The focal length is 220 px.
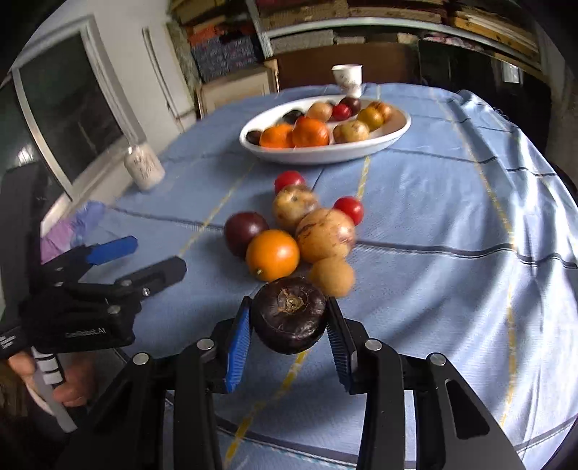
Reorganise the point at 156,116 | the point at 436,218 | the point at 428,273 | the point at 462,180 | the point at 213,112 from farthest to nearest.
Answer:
1. the point at 156,116
2. the point at 213,112
3. the point at 462,180
4. the point at 436,218
5. the point at 428,273

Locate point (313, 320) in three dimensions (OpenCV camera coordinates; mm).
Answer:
(11, 36, 105)

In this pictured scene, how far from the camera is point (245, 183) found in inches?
10.85

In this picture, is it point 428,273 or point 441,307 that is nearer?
point 441,307

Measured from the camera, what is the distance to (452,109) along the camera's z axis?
1.102ft

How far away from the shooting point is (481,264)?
129 mm

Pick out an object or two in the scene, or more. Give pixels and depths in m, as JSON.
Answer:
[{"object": "tan fruit", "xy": [325, 235], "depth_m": 0.151}, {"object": "white oval bowl", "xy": [361, 150], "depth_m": 0.220}, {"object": "small brown fruit", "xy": [333, 277], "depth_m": 0.139}, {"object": "dark plum", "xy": [245, 232], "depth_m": 0.176}, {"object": "dark purple mangosteen", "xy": [290, 318], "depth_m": 0.105}]

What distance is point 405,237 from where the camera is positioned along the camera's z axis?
0.170 m

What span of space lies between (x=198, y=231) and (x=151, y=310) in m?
0.103

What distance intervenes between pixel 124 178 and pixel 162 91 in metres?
0.674

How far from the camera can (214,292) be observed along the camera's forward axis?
0.574ft

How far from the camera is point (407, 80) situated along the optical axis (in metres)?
0.869

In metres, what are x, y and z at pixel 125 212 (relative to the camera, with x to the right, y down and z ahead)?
(-0.320, -0.067, 0.339)

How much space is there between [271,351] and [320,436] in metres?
0.064

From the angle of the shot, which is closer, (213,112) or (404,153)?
(404,153)

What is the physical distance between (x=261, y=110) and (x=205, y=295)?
52.0 cm

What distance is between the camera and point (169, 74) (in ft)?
3.432

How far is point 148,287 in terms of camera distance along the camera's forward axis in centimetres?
11.6
